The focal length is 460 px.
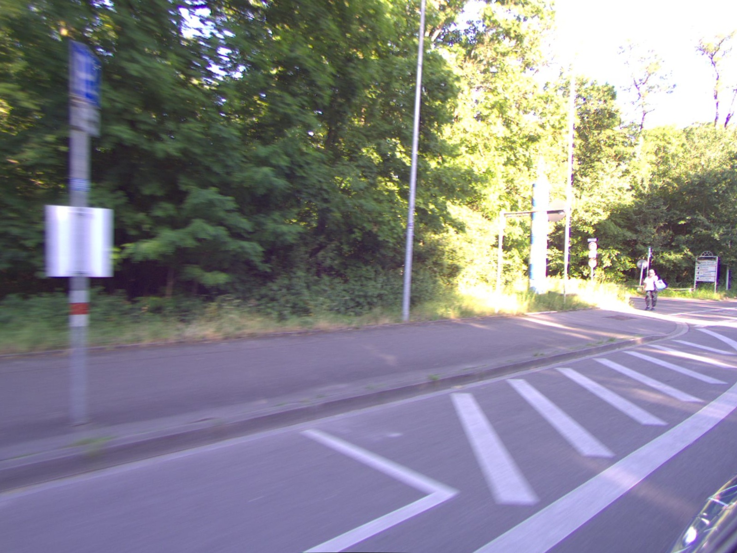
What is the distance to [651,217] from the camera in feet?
105

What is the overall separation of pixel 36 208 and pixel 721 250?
35225 mm

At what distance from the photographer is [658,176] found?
115 ft

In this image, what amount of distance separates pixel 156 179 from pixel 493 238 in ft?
43.1

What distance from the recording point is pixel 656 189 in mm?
31097

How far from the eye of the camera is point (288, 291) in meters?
11.4

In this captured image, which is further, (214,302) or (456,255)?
(456,255)

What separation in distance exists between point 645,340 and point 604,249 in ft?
78.9

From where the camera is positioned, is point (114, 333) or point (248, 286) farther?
point (248, 286)

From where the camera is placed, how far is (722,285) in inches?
1212

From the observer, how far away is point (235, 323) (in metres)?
8.08

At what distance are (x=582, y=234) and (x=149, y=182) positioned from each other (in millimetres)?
31777

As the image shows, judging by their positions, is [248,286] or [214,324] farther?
[248,286]

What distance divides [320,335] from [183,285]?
371cm

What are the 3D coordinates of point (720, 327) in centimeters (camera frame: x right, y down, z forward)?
(1004, 141, 1337)

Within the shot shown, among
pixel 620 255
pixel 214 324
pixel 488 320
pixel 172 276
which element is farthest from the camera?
pixel 620 255

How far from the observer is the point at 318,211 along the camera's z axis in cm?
1146

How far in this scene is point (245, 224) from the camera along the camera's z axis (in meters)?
9.58

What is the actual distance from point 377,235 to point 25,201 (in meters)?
8.27

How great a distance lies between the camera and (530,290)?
16.0 meters

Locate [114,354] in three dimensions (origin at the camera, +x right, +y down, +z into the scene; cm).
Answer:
(-362, 106, 640)

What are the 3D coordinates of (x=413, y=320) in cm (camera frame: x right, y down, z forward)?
(111, 103, 1136)

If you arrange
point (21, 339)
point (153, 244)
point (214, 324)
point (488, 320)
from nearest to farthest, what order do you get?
point (21, 339) → point (153, 244) → point (214, 324) → point (488, 320)
